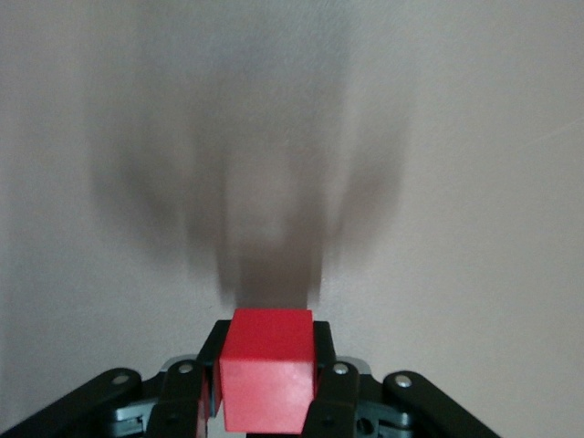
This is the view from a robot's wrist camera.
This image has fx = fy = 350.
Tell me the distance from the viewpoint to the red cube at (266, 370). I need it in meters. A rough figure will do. 0.12 m
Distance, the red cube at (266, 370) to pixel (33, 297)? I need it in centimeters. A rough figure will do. 13 cm
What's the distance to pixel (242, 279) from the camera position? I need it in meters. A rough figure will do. 0.18 m
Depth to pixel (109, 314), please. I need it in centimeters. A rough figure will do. 18 cm
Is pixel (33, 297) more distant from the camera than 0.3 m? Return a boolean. False
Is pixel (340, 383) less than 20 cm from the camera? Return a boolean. True
